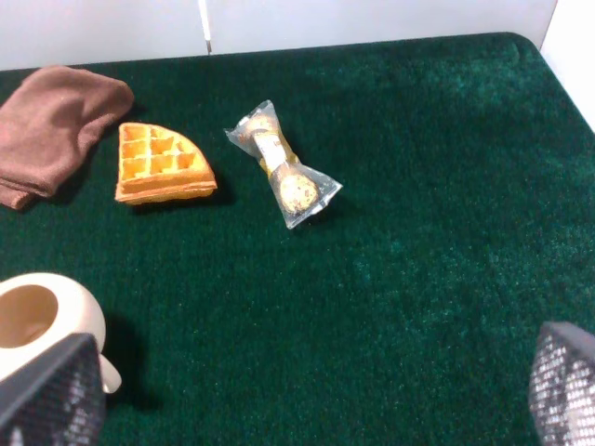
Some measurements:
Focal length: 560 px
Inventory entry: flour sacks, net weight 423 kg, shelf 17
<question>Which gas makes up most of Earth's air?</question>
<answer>Nitrogen</answer>
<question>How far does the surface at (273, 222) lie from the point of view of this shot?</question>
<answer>approximately 19.2 in</answer>
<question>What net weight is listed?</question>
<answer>The listed net weight is 423 kg.</answer>
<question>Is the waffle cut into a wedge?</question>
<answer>Yes, the waffle is a wedge-shaped piece.</answer>
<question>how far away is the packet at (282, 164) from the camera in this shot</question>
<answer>approximately 19.1 in</answer>
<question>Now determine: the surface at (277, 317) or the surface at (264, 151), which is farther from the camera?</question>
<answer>the surface at (264, 151)</answer>
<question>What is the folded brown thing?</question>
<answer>It is a brown cloth.</answer>
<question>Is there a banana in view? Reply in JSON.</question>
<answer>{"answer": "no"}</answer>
